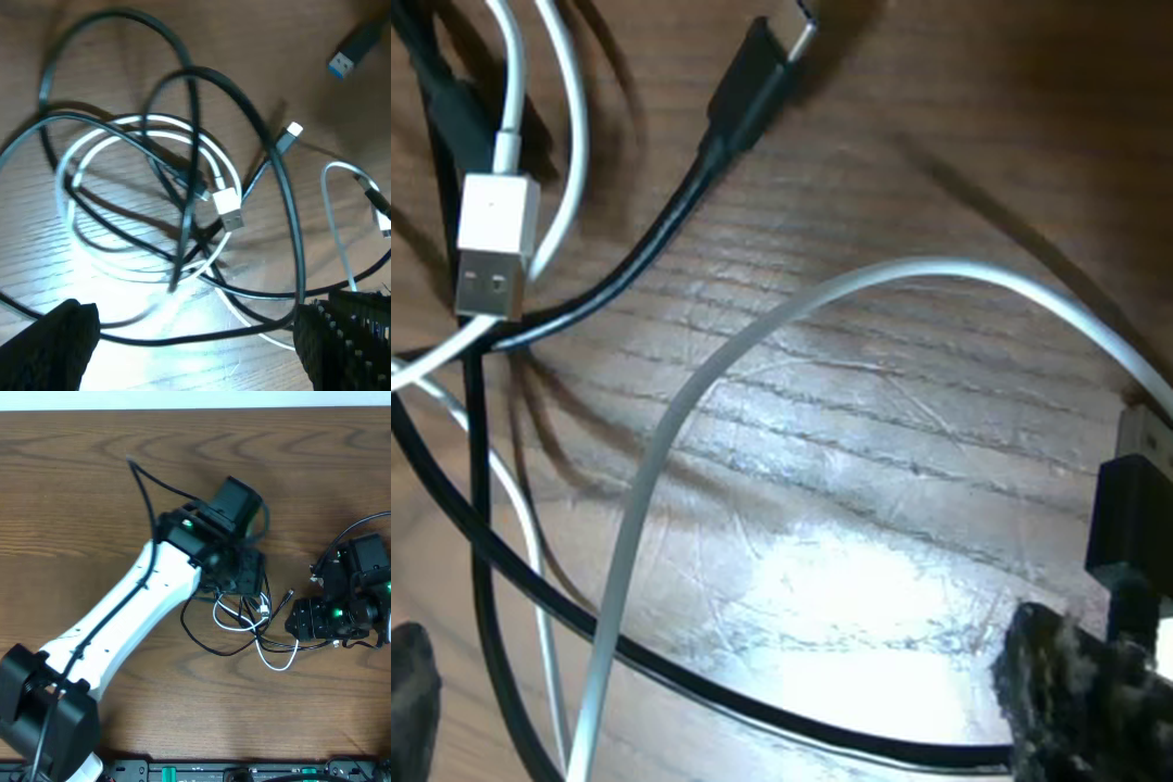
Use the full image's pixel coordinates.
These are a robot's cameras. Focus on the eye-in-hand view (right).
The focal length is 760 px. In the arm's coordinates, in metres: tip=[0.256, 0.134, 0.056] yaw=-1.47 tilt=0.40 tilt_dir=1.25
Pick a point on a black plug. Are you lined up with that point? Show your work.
Black plug: at (1141, 526)
Spot straight below the gripper: (823, 504)
Gap right in the picture ≈ 0.052 m
Gap up in the picture ≈ 0.017 m, ignoring height (the point only appears below the landing spot because of the viewpoint)
Picture right, in the arm's axes = (cos(yaw), sin(yaw)) = (cos(-1.47), sin(-1.47)) = (0.101, -0.995)
Picture up, in the arm's axes = (-sin(yaw), cos(yaw)) = (0.995, 0.101)
Move = gap right · picture right + gap up · picture up = 0.052 · (0.101, -0.995) + 0.017 · (0.995, 0.101) = (0.022, -0.050) m
Target = tip + move = (0.256, 0.134) + (0.022, -0.050) = (0.278, 0.084) m
Length of the move = √(0.022² + (-0.050)²) = 0.055 m
Lined up (within 0.02 m)? 0.055 ≥ 0.02, so no
